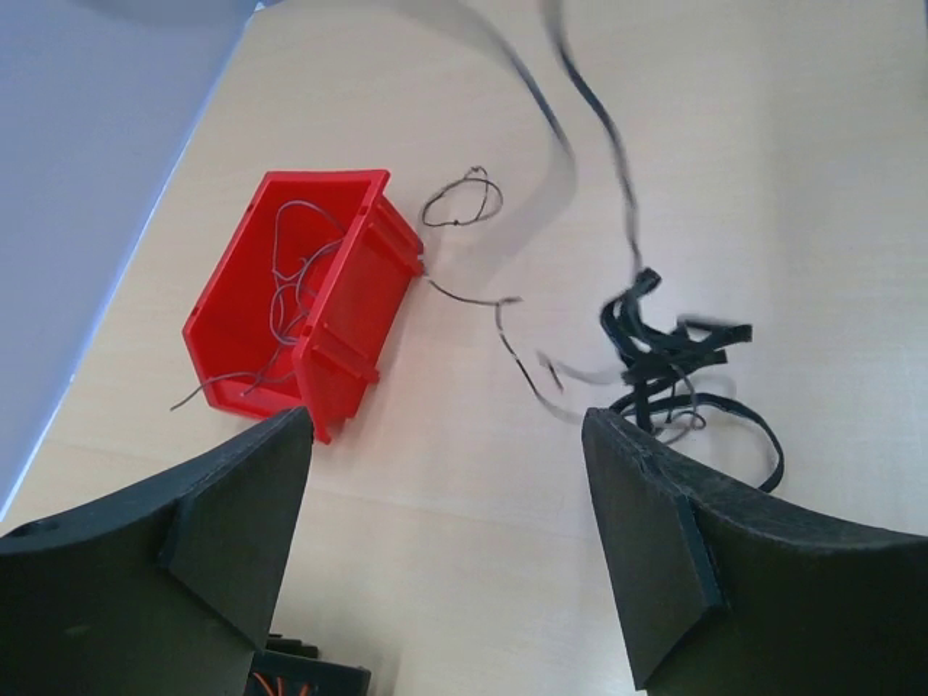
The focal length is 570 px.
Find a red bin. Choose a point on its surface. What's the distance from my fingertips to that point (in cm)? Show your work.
Where the fingertips would meet: pixel (445, 418), depth: about 14.9 cm
Red bin: pixel (253, 376), depth: about 42.1 cm
Ahead = object depth - fingertip depth = 42.1 - 14.9 = 27.2 cm
Right of the fingertips: about -15.4 cm
Down from the fingertips: about -0.1 cm
Straight-line distance = sqrt(ahead^2 + right^2 + down^2) = sqrt(27.2^2 + (-15.4)^2 + (-0.1)^2) = 31.3 cm
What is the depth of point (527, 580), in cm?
30.5
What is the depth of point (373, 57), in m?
0.589
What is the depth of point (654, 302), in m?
0.344
